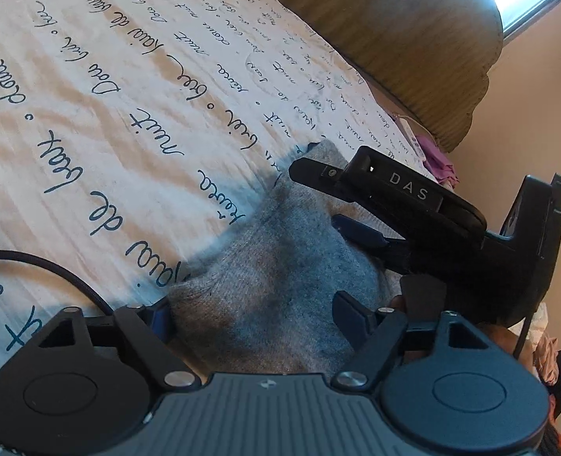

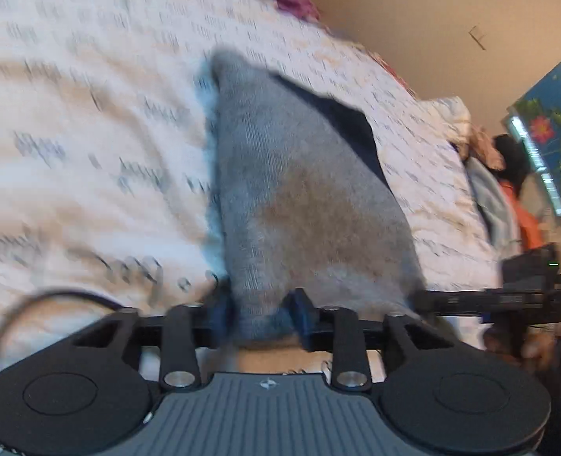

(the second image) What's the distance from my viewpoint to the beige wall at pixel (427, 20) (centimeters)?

around 146.4 cm

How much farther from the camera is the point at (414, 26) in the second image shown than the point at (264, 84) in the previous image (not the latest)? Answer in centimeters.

121.5 cm

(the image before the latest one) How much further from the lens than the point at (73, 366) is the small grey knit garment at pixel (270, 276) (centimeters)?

around 12.1 cm

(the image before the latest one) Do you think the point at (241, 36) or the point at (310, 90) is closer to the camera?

the point at (241, 36)

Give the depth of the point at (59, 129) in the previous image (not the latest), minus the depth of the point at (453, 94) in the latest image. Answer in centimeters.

-156.8 cm

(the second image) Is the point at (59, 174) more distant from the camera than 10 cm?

yes

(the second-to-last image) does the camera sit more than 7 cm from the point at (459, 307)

yes

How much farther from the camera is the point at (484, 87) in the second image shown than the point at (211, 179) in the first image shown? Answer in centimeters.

136.2 cm

